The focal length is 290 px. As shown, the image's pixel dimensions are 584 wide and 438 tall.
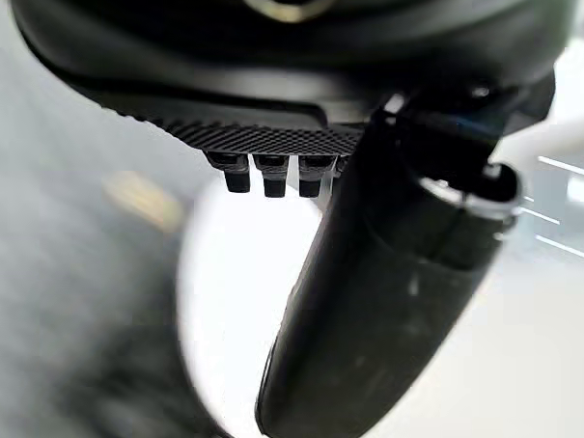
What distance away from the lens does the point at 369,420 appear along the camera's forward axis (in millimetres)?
81

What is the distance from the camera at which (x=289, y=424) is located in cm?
9.4

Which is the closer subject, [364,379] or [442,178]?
[442,178]

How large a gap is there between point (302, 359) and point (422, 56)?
71 millimetres

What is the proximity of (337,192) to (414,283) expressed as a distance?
0.024 metres

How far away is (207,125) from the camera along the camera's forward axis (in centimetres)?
7.5

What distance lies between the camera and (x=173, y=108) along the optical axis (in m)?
0.064

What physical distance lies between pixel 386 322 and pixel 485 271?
0.070ft

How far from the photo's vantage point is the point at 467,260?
50mm

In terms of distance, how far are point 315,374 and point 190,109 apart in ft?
0.233

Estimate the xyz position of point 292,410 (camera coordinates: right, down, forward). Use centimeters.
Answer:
(0.0, 6.0, 8.9)

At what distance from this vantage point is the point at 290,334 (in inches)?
3.09

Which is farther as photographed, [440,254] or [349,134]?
[349,134]

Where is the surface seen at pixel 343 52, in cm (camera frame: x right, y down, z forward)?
(0.8, -2.7, 4.8)

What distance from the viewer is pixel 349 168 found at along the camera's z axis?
0.198 feet

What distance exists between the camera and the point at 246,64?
0.051 metres

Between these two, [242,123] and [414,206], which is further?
[242,123]

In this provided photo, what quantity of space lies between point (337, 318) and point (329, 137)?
1.90 inches

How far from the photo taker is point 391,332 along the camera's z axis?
61mm

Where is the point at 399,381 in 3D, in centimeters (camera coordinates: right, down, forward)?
(2.6, 4.0, 7.0)

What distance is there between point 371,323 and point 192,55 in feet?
0.200
